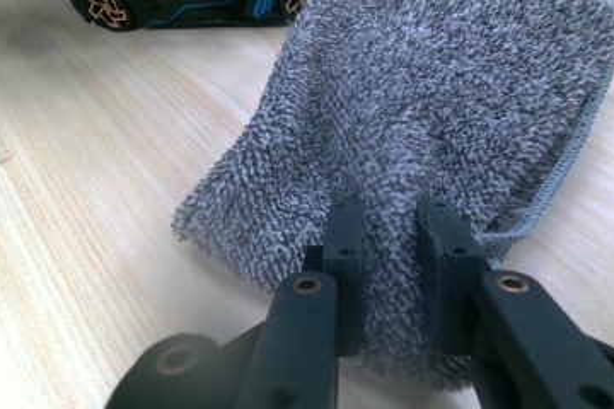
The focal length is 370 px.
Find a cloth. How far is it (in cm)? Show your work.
Position in the image: (437, 103)
Endpoints: (269, 77), (545, 209)
Span in the image = sqrt((545 - 269)**2 + (209 - 77)**2) = 306 px
True span ~ 8.9 cm
Distance from the camera = focal length * true span / span in the image = 370 * 8.9 / 306 = 10.8 cm
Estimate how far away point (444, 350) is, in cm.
7.3
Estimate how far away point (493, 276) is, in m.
0.068
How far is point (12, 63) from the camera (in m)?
0.167
